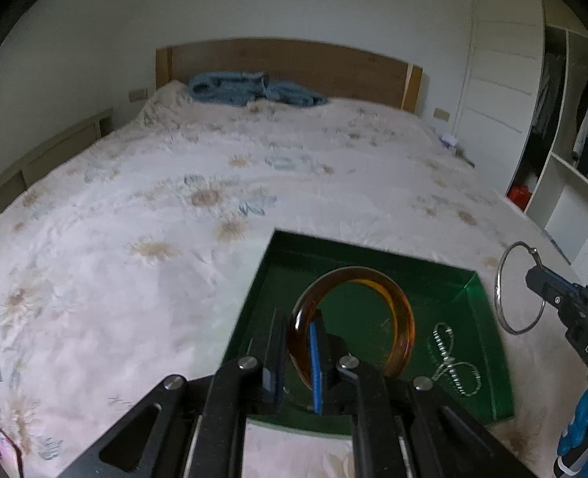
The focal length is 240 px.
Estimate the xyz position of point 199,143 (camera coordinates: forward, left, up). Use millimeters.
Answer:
(693, 302, 306)

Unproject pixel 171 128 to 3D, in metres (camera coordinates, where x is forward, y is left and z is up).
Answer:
(0.898, 0.545, 0.495)

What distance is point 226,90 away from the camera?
3.509ft

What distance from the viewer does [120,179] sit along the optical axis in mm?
477

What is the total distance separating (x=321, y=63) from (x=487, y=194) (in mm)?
1273

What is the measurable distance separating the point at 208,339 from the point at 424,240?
360 mm

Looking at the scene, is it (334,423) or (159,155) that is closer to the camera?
(334,423)

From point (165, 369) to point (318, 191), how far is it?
39.4 cm

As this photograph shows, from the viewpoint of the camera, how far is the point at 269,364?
73mm

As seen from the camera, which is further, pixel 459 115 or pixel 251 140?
pixel 459 115

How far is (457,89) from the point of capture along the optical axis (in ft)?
4.54

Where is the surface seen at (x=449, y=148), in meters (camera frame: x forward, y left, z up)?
(1.415, -1.126, 0.675)

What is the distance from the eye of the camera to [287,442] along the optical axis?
0.14 metres

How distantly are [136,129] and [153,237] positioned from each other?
91.4 centimetres

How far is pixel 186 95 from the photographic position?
106.6 centimetres

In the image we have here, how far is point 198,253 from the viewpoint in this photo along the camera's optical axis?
30.2cm

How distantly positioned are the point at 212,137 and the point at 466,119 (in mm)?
1958

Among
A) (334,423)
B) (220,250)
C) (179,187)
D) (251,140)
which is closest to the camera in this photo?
(334,423)

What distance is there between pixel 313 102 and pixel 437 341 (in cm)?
128.6

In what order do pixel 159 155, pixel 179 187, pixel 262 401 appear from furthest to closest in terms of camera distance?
pixel 159 155 > pixel 179 187 > pixel 262 401

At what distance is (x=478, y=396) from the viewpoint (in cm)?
16.5

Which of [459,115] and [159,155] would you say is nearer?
[159,155]

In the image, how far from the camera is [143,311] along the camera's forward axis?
221 millimetres
